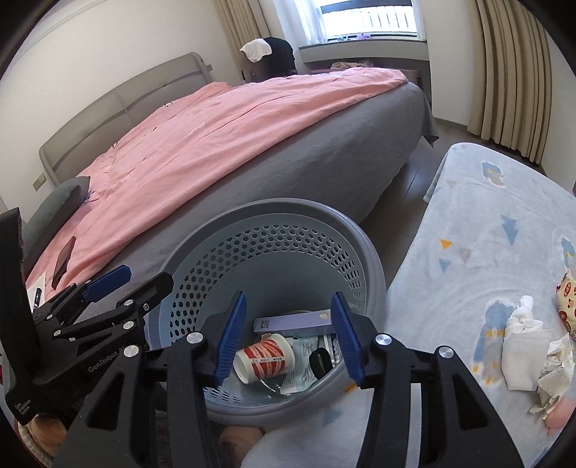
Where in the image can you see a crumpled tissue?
(556, 374)

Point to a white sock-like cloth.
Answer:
(522, 346)

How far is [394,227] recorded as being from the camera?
82.6 cm

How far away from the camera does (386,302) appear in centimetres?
17.7

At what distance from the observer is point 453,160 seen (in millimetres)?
296

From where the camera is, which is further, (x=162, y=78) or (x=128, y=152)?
(x=162, y=78)

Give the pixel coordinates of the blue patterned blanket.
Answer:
[479,230]

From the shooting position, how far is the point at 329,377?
0.129m

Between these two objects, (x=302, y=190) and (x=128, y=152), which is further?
(x=128, y=152)

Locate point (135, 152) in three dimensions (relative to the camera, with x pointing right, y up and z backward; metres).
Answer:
(-0.595, 0.342, -0.653)

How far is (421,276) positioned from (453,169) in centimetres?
23.1

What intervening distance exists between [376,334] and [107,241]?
0.375m

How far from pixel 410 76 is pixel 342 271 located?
2025 mm

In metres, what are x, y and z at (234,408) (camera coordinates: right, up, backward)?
(-0.041, -0.125, -0.127)

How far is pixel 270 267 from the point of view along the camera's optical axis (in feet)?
1.186

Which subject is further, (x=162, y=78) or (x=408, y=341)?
(x=162, y=78)

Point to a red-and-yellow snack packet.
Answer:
[567,301]

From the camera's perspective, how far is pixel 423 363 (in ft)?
0.211

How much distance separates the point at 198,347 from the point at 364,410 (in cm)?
13.4

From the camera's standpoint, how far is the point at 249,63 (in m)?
1.374

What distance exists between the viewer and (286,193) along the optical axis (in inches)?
14.51
